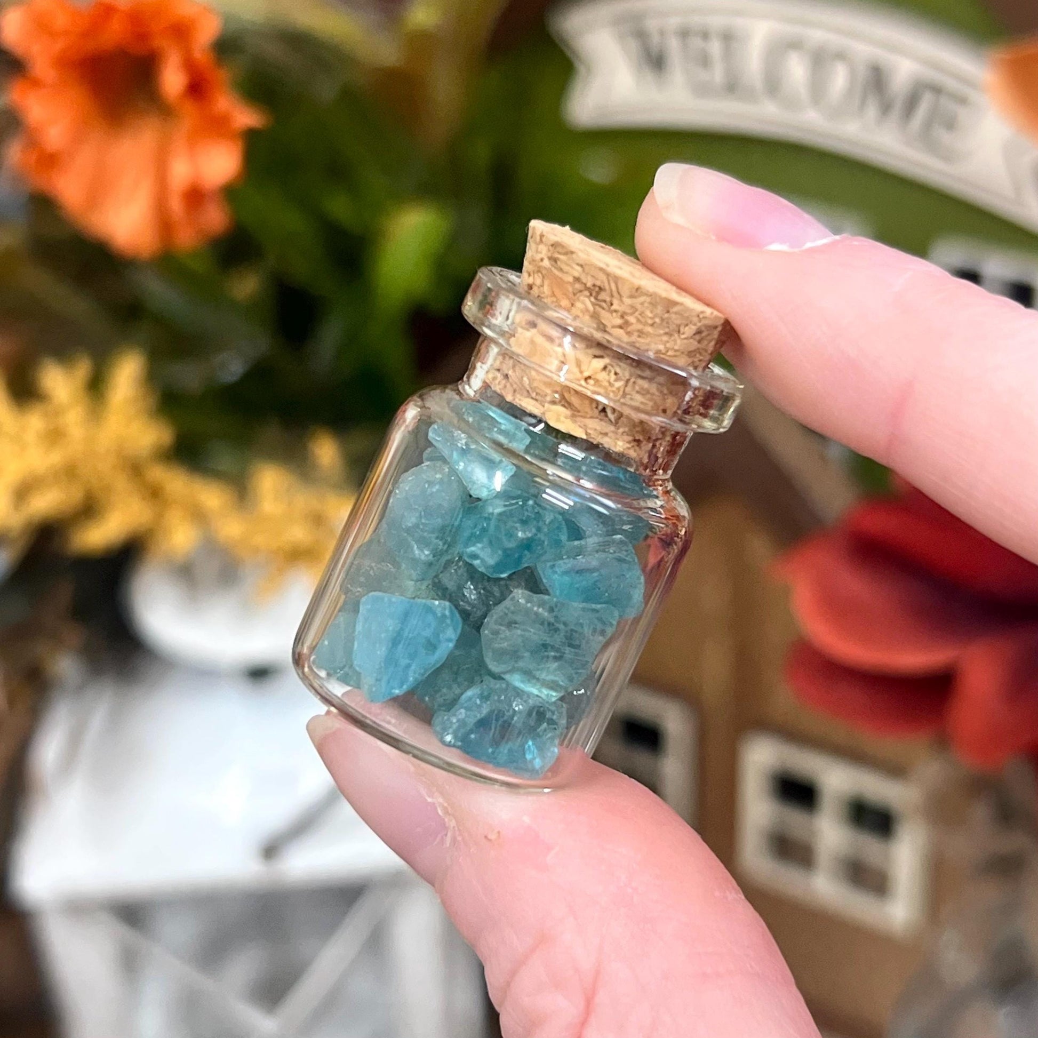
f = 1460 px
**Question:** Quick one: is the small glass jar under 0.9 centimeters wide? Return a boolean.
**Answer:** false

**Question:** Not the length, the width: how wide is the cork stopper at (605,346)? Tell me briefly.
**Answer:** Somewhere near 1.2 centimeters.

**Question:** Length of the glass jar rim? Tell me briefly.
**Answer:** around 2.0 centimeters

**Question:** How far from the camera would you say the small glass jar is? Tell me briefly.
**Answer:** Somewhere near 9.8 centimeters.

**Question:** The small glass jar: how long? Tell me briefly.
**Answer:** Roughly 3.1 centimeters at its longest.

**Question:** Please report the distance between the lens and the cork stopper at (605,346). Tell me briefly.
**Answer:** Close to 9.7 centimeters.

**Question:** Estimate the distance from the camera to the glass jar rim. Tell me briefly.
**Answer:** Roughly 9.9 centimeters from the viewpoint.

